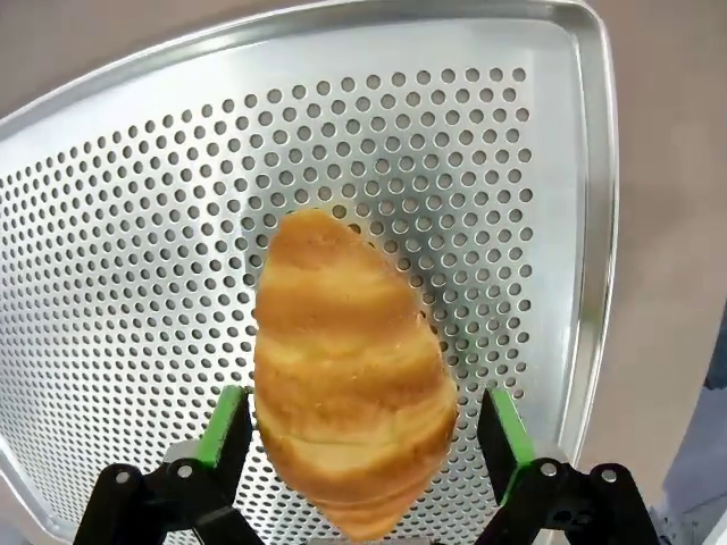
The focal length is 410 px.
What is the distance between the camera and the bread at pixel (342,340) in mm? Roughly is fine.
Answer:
114 mm or so.
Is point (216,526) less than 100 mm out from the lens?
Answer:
yep
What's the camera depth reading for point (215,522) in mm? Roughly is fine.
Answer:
About 75 mm from the camera.
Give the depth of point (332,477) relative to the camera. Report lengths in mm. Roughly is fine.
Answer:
Its depth is about 116 mm.
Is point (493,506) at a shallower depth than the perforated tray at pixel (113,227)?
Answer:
nope
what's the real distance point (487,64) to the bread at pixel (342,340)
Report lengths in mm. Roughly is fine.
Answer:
That's roughly 99 mm.
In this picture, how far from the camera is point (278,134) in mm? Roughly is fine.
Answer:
I'd say 130 mm.
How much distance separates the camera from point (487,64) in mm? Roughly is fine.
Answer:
118 mm.
